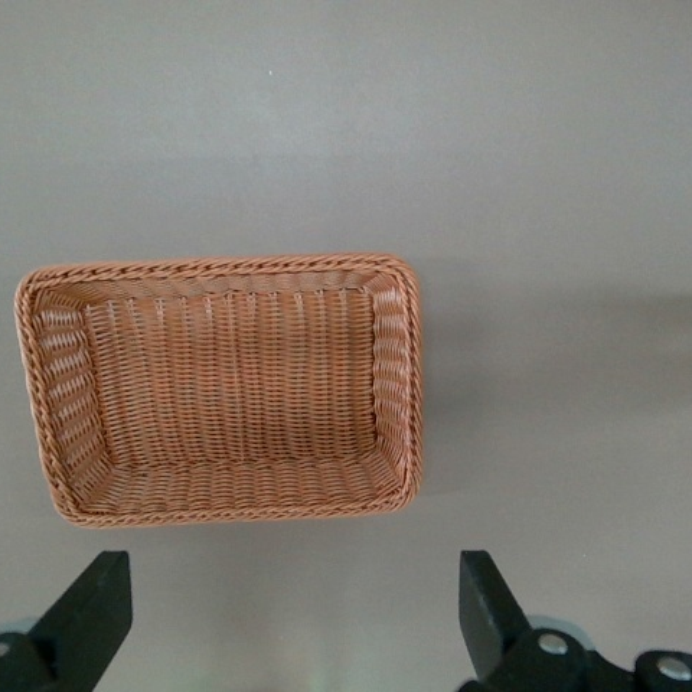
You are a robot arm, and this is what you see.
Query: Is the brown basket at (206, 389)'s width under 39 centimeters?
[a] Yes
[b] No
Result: a
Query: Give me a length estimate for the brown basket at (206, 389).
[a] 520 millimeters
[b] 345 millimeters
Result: b
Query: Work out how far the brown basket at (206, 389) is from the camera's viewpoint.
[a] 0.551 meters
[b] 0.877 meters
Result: a
